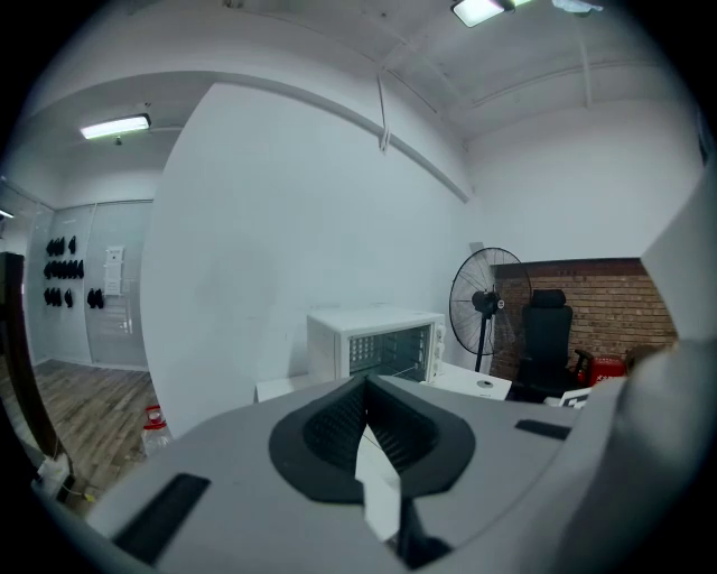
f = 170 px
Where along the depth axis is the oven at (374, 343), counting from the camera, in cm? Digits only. 72
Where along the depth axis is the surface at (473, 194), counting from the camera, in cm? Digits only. 155
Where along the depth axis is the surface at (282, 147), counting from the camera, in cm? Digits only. 57
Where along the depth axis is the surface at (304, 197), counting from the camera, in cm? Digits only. 64
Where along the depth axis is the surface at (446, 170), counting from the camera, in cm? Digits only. 123
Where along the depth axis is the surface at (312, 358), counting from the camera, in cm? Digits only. 52
